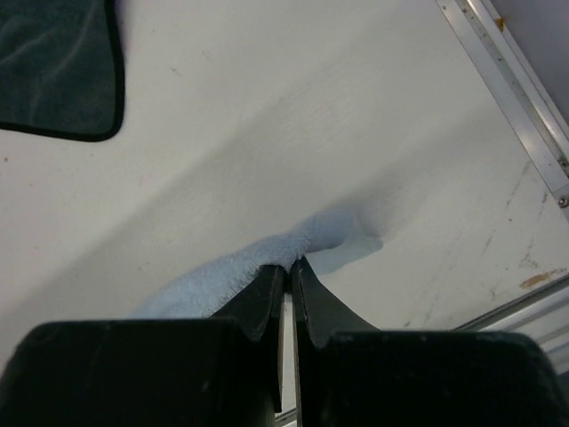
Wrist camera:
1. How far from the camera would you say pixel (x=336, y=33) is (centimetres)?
Measured from the camera, pixel (x=336, y=33) is 36.4 cm away.
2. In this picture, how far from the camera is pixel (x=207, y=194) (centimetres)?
As far as I can tell, pixel (x=207, y=194) is 42.6 cm from the camera.
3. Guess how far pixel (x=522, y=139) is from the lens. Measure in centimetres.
The distance from the camera to pixel (x=522, y=139) is 35.9 cm.
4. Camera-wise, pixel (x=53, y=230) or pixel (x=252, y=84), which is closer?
When pixel (x=53, y=230) and pixel (x=252, y=84) are compared by distance to the camera, the closer is pixel (x=252, y=84).
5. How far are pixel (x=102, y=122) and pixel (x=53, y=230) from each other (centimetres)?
A straight line from pixel (x=102, y=122) to pixel (x=53, y=230) would be 17.2 cm long.
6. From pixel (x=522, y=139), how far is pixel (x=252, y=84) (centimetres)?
Measured point to point, pixel (x=522, y=139) and pixel (x=252, y=84) are 29.3 cm apart.
